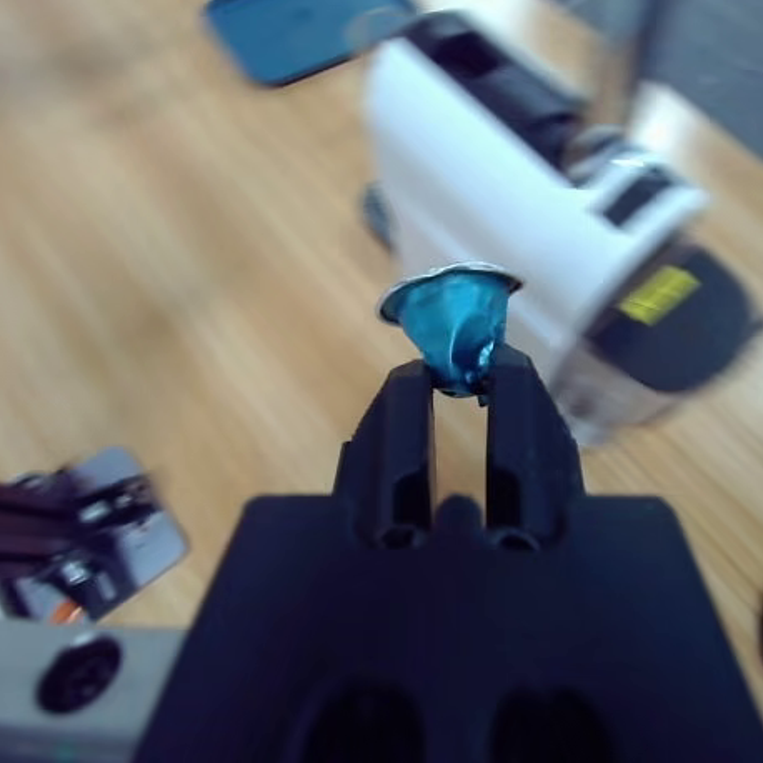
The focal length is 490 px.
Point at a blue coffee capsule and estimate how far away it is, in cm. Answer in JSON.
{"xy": [453, 322], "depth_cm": 11.0}
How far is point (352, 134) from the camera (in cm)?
53.6
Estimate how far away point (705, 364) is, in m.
0.272
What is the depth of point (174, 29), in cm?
57.8
